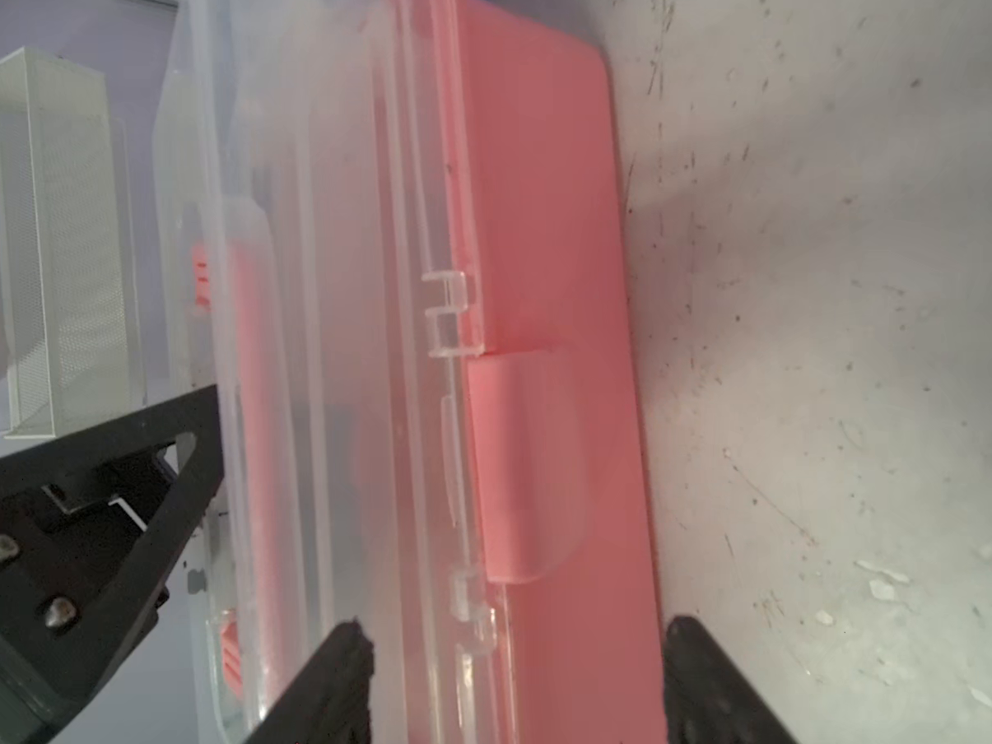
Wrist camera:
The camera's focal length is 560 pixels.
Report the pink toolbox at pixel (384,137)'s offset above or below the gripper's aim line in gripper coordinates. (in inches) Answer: Up: 2.7 in.
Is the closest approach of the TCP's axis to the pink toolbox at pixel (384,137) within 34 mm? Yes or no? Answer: No.
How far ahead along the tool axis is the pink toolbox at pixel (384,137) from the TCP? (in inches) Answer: 3.1 in.
